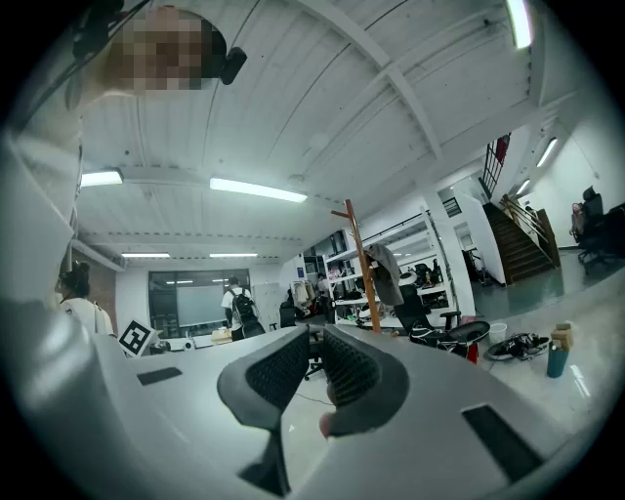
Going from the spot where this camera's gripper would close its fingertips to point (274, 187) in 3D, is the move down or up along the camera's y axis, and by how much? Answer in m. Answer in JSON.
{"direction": "up", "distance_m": 0.839}

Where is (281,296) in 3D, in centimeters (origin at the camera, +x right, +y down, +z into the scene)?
(-125.3, 162.8, 529.3)

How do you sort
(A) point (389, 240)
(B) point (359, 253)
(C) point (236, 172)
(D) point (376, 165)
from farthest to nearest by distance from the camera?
1. (A) point (389, 240)
2. (D) point (376, 165)
3. (C) point (236, 172)
4. (B) point (359, 253)

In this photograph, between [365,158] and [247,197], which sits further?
[247,197]

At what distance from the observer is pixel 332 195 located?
2651 millimetres

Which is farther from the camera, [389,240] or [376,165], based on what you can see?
[389,240]

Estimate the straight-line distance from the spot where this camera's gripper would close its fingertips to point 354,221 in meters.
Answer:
0.665

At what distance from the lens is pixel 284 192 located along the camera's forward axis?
1.758 m

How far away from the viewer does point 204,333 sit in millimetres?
3886

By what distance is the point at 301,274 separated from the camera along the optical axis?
5873 millimetres

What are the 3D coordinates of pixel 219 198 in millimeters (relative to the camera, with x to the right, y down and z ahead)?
(-1562, -878, 2071)

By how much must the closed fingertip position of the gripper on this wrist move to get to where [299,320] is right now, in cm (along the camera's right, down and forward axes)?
(-60.9, 255.1, 521.7)

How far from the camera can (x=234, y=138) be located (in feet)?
3.974

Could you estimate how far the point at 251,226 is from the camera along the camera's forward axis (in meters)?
3.156

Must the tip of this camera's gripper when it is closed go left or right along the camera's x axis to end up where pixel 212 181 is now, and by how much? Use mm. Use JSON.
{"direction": "left", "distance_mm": 1072}

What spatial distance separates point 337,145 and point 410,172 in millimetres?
1385

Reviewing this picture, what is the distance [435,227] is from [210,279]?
246.68 inches

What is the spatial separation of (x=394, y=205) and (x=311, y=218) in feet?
13.323

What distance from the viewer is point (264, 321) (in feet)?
15.246

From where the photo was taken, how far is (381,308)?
223.8cm

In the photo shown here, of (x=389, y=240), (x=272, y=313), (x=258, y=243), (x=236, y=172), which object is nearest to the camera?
(x=236, y=172)

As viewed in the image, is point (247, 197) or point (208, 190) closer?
point (208, 190)

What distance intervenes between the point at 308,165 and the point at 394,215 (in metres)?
4.932

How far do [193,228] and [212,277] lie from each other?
8.770 ft

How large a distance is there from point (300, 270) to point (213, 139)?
515.3 cm

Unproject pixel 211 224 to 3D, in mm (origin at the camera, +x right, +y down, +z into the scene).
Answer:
(-2170, -597, 2680)

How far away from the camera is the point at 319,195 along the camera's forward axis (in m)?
2.582
